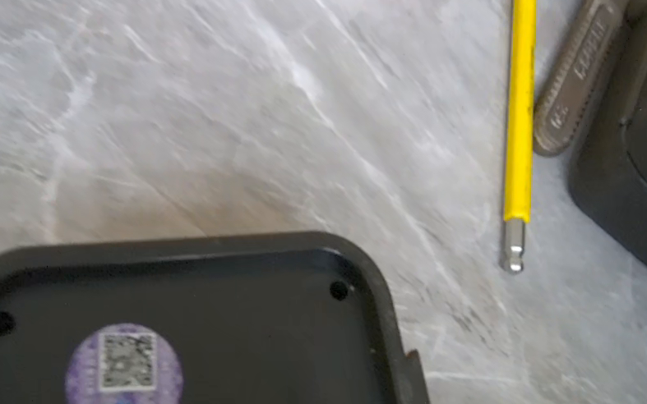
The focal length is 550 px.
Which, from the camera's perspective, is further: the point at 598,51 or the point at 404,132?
the point at 598,51

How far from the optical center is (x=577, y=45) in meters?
0.265

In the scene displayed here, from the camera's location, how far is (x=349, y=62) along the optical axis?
22.0 cm

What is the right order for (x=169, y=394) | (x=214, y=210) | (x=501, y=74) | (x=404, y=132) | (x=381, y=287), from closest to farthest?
(x=169, y=394) < (x=381, y=287) < (x=214, y=210) < (x=404, y=132) < (x=501, y=74)

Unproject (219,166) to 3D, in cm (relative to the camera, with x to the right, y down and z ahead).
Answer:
(-3.4, -1.0, 18.0)

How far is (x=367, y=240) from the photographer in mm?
190

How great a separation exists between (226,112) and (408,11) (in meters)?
0.097

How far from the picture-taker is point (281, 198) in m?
0.184

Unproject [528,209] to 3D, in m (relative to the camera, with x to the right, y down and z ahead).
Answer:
(0.075, 0.004, 0.214)

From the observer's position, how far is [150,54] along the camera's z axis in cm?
18.7

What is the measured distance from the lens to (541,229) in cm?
22.3

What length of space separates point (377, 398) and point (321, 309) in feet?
0.079

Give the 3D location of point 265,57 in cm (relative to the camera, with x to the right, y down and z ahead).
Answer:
(-2.2, -4.7, 20.5)

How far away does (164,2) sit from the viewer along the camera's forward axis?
19.8 cm

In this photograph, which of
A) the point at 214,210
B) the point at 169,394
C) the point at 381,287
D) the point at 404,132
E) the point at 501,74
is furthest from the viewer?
the point at 501,74

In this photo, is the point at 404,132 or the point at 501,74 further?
the point at 501,74

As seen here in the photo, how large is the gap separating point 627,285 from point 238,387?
0.588 ft

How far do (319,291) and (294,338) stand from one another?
1.3cm

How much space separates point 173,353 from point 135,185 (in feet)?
0.220

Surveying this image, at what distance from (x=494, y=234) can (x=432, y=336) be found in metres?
0.050

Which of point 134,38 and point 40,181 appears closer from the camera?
point 40,181

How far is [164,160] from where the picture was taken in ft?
0.569

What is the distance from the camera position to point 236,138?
0.613 ft
